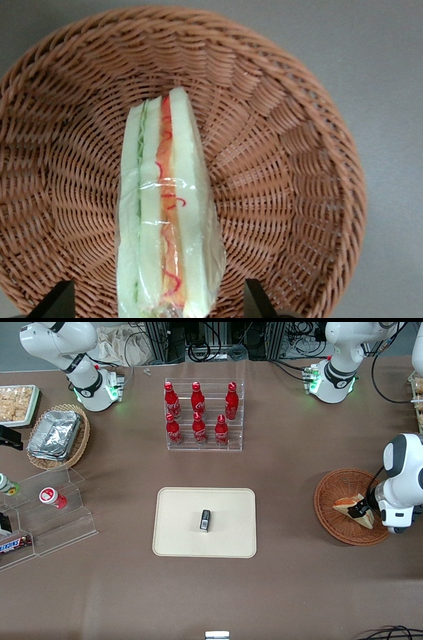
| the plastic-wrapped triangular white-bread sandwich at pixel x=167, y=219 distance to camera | 15.9 cm |
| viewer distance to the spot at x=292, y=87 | 18.6 cm |
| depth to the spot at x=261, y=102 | 22.0 cm |
